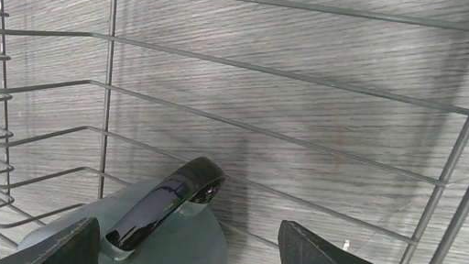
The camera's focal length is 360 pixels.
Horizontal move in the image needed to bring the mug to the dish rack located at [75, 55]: left.
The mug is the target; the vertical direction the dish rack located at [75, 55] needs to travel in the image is down.
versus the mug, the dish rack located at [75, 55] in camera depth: farther
